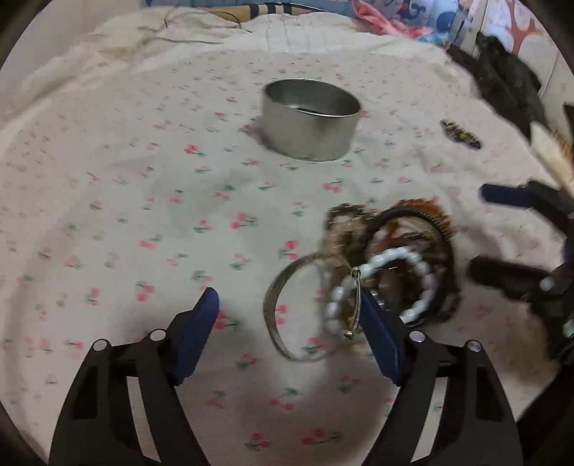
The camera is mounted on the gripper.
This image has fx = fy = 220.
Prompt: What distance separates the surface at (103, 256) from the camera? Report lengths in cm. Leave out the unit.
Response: 12.9

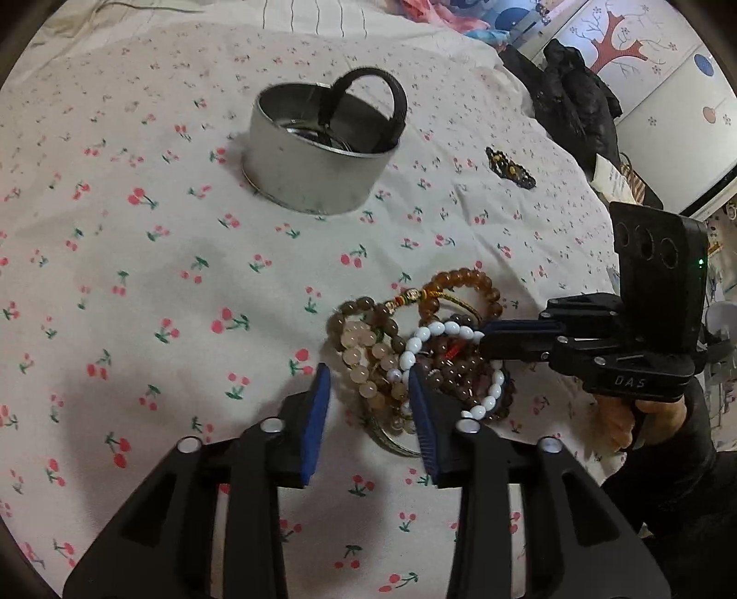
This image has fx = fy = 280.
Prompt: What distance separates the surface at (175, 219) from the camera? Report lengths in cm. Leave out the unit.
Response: 12.1

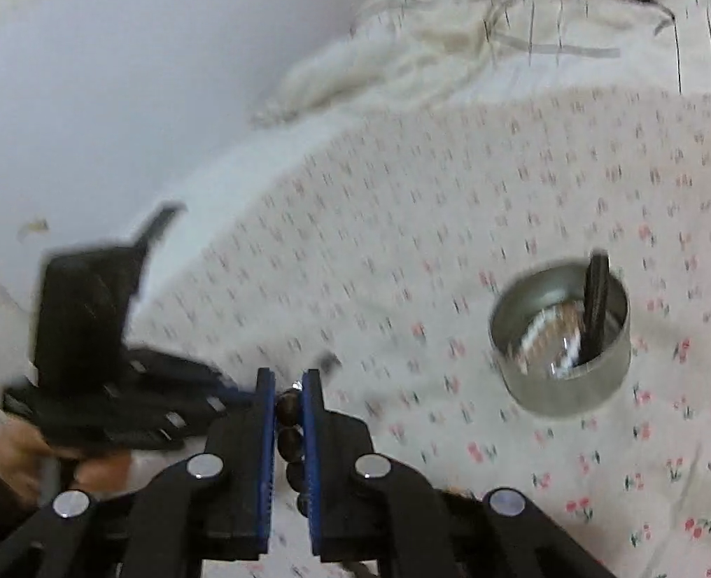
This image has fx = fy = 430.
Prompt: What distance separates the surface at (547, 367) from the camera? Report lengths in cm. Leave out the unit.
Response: 28.0

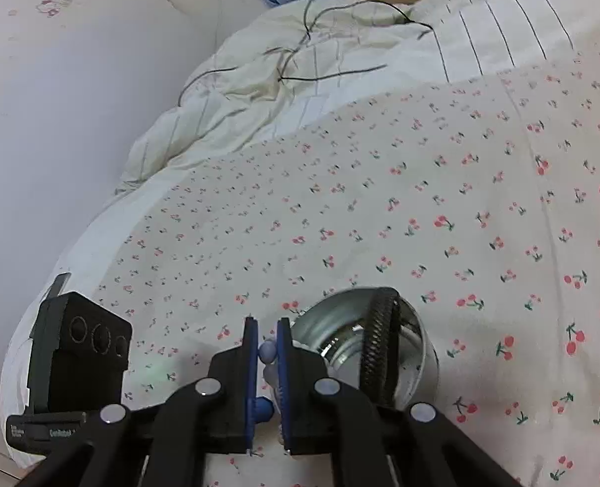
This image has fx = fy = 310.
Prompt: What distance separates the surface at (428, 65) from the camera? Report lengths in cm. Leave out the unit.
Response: 37.5

